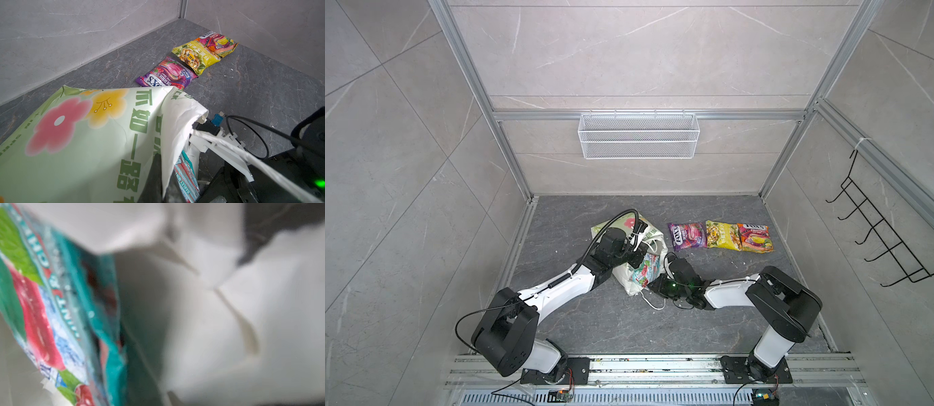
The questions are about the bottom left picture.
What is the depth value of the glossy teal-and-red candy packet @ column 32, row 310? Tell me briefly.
7.9 cm.
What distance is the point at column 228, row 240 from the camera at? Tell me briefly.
Estimated at 7.4 cm.
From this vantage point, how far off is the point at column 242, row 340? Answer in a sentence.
That's 7.3 cm.
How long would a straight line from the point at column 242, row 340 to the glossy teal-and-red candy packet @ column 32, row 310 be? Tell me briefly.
~8.2 cm
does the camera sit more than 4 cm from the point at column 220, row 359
yes
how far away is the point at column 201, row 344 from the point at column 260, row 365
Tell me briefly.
Roughly 1.9 cm.
